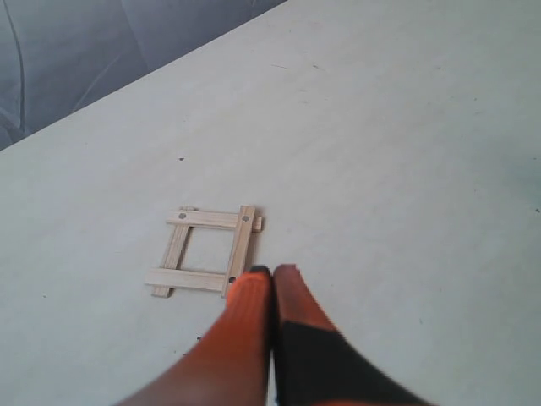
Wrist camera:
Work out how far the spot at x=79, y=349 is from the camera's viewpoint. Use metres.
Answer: approximately 0.415 m
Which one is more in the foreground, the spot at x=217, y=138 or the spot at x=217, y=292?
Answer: the spot at x=217, y=292
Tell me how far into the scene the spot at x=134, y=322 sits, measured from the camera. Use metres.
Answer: approximately 0.428 m
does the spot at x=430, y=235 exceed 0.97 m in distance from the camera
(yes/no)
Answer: no
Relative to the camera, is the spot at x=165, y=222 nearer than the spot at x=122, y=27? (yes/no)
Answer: yes
